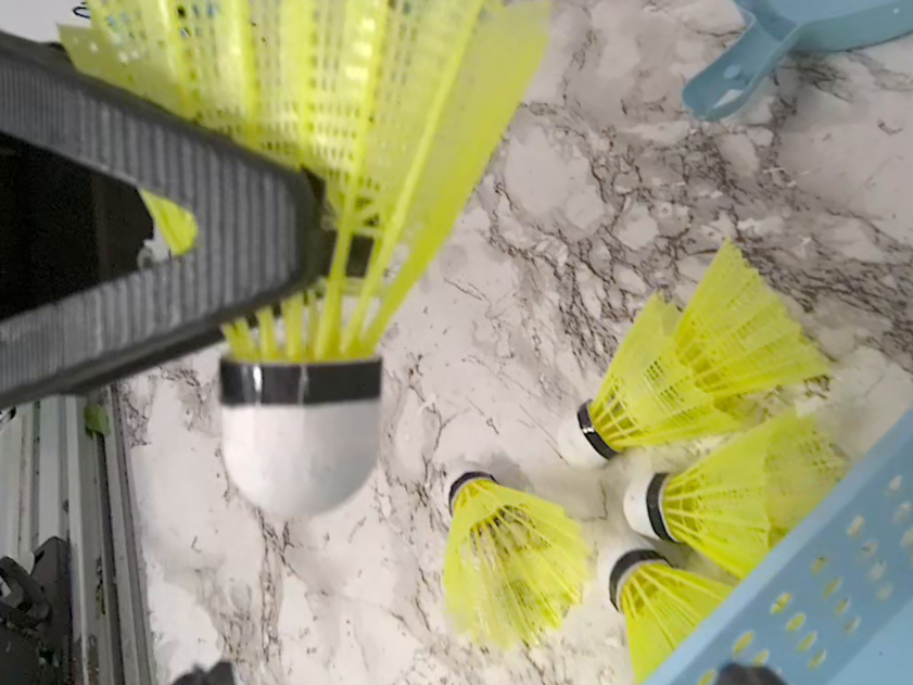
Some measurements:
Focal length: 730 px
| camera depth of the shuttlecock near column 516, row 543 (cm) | 29.9 |
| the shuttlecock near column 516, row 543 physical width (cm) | 6.3 |
